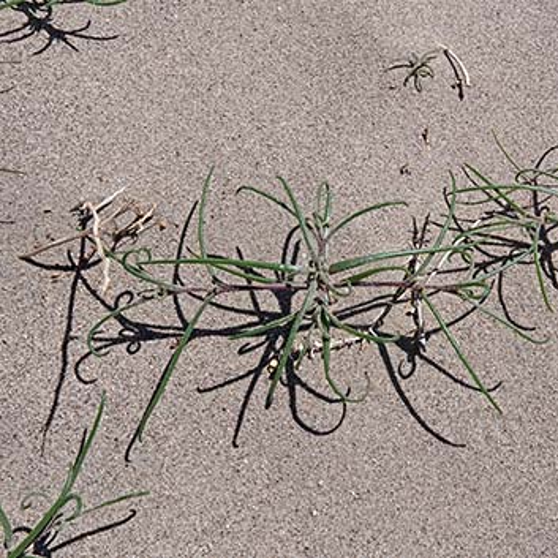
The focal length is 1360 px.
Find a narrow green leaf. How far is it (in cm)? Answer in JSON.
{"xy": [223, 263], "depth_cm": 90.0}
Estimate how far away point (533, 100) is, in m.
1.09
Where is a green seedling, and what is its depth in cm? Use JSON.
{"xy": [316, 288], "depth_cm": 95.4}
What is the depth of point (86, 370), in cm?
93.9
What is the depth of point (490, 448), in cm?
96.7
